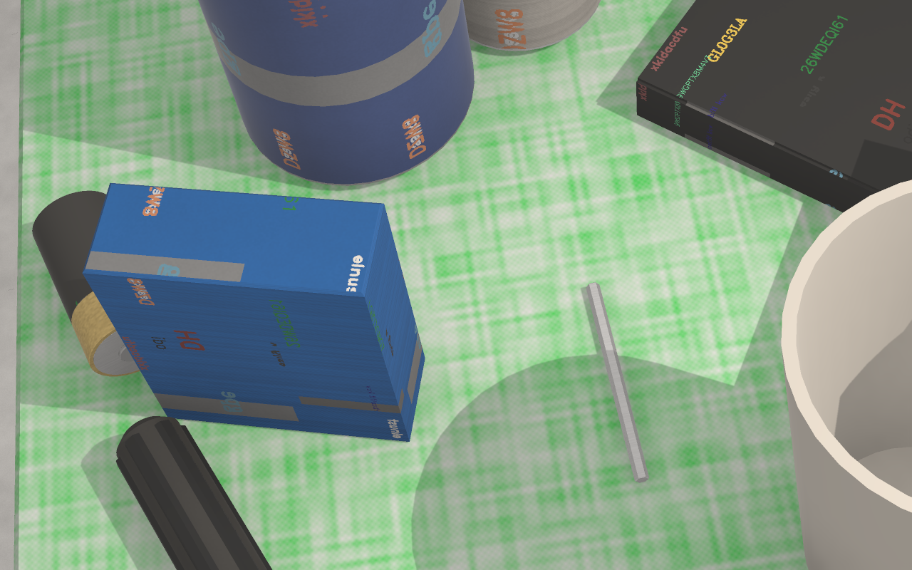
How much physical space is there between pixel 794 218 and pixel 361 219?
147mm

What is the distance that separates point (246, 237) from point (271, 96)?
3.16 inches

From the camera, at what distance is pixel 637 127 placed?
0.51 m

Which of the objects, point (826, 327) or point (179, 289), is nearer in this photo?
point (826, 327)

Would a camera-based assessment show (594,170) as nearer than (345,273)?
No

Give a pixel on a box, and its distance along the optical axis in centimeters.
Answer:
(261, 308), 40.5 centimeters

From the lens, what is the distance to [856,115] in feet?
1.57

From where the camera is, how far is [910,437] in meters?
0.44

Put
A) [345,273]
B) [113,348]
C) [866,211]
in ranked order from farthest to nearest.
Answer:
[113,348], [345,273], [866,211]

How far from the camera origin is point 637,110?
1.664 feet

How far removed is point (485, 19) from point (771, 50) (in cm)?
8.7

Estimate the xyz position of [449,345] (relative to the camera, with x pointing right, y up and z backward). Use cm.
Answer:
(-0.2, -1.7, -47.6)

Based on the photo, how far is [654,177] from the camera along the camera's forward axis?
49.8 centimetres

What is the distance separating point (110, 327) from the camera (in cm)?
46.1

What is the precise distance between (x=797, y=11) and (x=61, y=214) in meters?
0.23

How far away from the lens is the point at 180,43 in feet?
1.78

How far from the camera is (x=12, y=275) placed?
142.9 cm

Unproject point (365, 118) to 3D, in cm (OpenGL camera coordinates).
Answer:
(-2.6, 4.7, -47.5)
